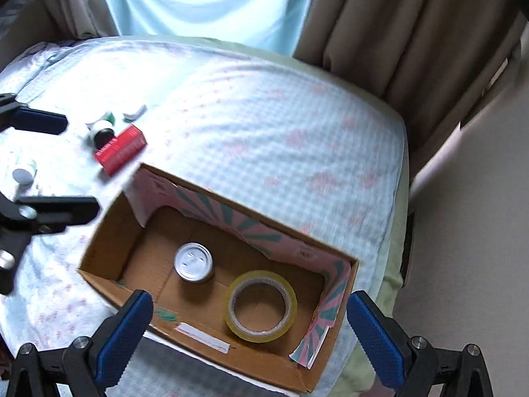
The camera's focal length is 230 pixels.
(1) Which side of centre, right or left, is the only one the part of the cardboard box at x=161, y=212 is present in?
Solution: left
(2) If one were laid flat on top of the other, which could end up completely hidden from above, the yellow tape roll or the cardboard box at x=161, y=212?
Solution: the yellow tape roll
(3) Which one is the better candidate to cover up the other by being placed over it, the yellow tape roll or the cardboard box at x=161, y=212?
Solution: the cardboard box
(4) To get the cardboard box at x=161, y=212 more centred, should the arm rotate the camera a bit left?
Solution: yes
